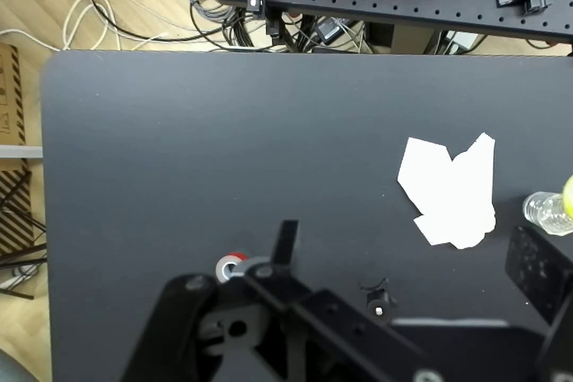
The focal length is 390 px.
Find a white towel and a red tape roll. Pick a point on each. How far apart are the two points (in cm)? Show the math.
White towel: pixel (452, 197), depth ≈ 59.7 cm
Red tape roll: pixel (222, 267), depth ≈ 62.5 cm
Gap across the image ≈ 37.9 cm
Depth gap = 62.5 - 59.7 = 2.8 cm
Total distance = sqrt(gap across the image^2 + depth gap^2) = sqrt(37.9^2 + 2.8^2) = 38.0 cm
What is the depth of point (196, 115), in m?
0.629
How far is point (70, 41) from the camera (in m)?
1.532
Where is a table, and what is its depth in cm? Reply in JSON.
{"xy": [203, 148], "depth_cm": 63.3}
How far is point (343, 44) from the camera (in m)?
1.149
